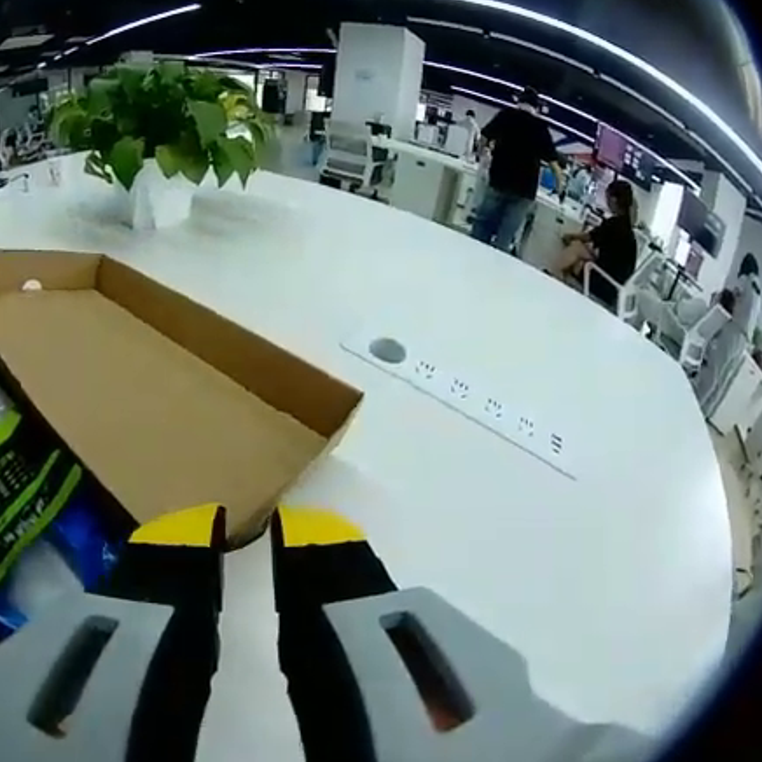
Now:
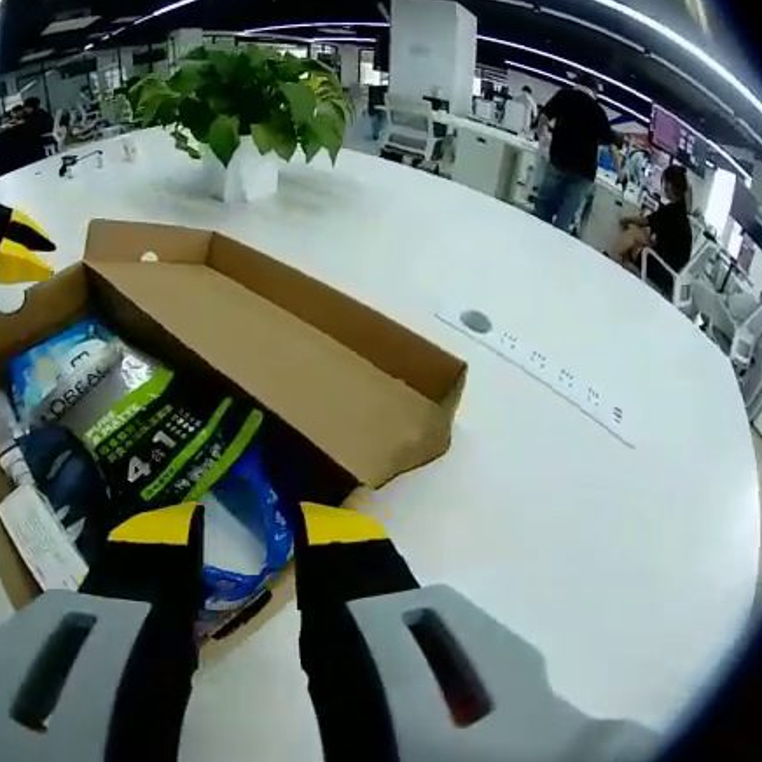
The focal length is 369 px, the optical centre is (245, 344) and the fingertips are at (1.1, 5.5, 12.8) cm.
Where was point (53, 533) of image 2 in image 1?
out of view
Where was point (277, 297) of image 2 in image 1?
[162, 325]
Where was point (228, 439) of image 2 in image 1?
[51, 494]
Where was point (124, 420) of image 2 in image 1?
out of view
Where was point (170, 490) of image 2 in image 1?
[0, 542]
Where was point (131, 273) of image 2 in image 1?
[5, 306]
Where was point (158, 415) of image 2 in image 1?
[1, 461]
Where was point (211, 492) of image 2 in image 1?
[39, 544]
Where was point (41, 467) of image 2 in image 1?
out of view
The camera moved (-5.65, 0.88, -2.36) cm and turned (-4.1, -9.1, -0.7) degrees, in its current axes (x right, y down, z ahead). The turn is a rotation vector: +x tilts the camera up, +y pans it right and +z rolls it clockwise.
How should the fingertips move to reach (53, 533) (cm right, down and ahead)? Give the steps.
Match in image 1: out of view, so can't triangulate
Depth by eye ~ 15.1 cm
Right of the camera ~ -9.8 cm
Down from the camera ~ 9.6 cm
Offset = (right, down, depth) - fingertips = (-9.8, 9.6, 15.1) - (1.1, 5.5, 12.8) = (-10.9, 4.1, 2.3) cm
Is that point where the fingertips would close? no
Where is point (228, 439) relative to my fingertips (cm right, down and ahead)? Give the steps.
Match in image 1: (51, 494)
Lens distortion: too large to triangulate
Depth by eye ~ 18.2 cm
Right of the camera = (x - centre x) * depth / focal length = (228 - 245) * 18.2 / 369 = -0.8 cm
Down from the camera = (y - centre y) * depth / focal length = (439 - 344) * 18.2 / 369 = 4.7 cm
Offset = (right, down, depth) - fingertips = (-0.8, 4.7, 18.2) - (1.1, 5.5, 12.8) = (-1.9, -0.8, 5.4) cm
Is that point where the fingertips would close? no
